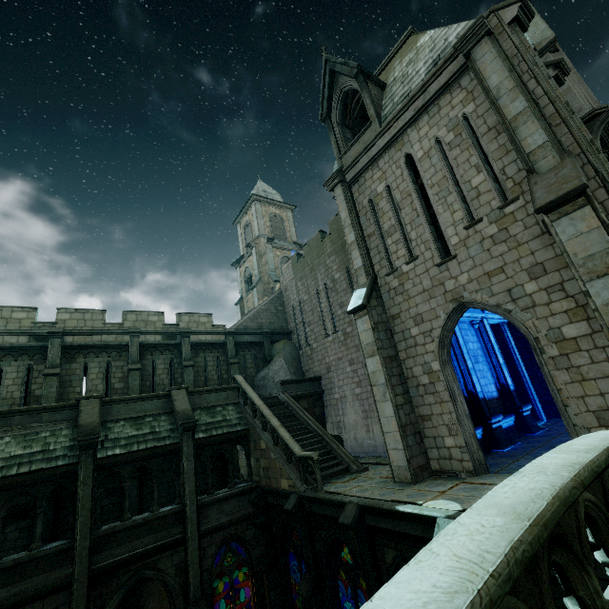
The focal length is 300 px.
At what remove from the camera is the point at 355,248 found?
1288 centimetres

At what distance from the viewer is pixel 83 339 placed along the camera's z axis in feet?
52.8

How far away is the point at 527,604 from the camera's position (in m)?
1.42

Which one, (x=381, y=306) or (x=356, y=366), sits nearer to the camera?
(x=381, y=306)

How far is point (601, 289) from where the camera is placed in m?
6.23

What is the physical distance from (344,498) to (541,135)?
11479 mm

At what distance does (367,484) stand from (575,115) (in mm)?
12137

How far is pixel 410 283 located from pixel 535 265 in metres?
3.83

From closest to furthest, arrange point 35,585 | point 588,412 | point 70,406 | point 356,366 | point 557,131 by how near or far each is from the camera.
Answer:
1. point 588,412
2. point 557,131
3. point 35,585
4. point 70,406
5. point 356,366

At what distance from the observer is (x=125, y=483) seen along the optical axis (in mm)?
11742

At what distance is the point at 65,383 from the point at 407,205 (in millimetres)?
17966

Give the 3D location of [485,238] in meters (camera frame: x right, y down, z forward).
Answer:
(5.43, -1.98, 9.12)

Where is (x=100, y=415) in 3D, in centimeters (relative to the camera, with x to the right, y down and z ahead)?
(-817, 444, 1219)

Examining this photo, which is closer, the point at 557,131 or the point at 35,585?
the point at 557,131

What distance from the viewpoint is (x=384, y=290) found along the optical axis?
478 inches

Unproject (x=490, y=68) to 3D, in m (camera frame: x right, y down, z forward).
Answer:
(5.36, -6.78, 8.77)

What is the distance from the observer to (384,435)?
1048 cm

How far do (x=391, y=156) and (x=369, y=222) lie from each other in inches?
104

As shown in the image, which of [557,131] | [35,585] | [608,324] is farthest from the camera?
[35,585]

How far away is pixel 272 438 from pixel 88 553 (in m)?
7.02

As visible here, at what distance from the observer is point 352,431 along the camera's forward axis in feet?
55.5

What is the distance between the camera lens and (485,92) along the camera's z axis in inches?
355

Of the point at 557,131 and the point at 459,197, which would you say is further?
the point at 459,197
